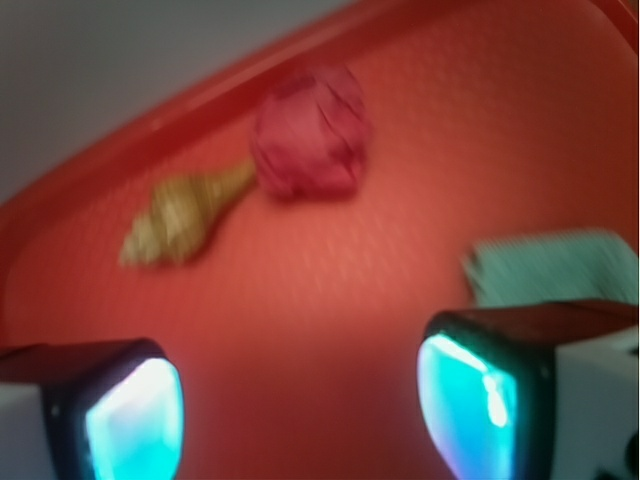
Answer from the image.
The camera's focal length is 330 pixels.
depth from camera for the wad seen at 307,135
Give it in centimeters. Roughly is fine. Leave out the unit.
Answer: 12
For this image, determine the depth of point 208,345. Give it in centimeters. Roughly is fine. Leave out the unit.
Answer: 14
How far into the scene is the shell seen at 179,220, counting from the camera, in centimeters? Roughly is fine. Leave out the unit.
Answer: 13
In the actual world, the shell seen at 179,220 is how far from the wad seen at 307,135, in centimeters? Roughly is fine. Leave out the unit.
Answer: 6
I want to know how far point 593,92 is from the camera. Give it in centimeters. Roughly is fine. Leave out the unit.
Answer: 14
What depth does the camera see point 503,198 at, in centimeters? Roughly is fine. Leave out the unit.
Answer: 14
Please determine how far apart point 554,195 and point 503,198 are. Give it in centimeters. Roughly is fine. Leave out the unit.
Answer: 2
